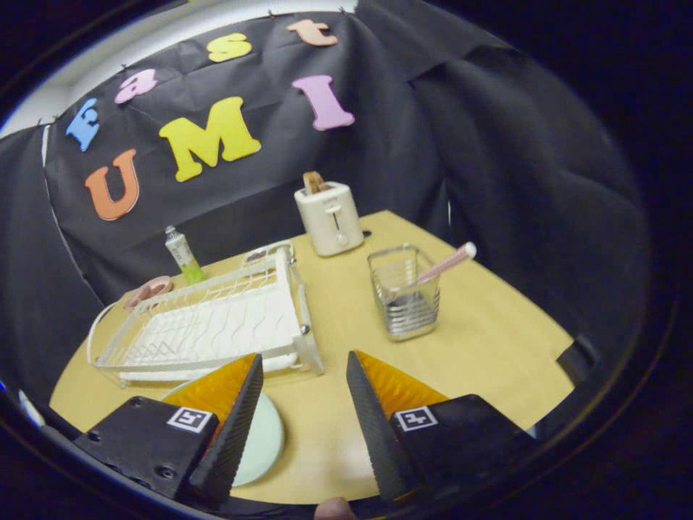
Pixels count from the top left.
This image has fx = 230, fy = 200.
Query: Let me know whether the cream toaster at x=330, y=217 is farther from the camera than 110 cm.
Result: no
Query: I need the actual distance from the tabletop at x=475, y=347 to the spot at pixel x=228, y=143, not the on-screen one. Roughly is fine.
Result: 95 cm
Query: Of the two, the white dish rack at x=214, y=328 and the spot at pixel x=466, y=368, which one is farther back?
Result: the white dish rack at x=214, y=328
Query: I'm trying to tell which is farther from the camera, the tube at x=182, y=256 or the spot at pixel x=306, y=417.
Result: the tube at x=182, y=256
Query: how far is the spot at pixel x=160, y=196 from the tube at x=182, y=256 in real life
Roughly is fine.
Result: 38 cm
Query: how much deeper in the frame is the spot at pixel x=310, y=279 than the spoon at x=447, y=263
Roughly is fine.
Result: 27 cm
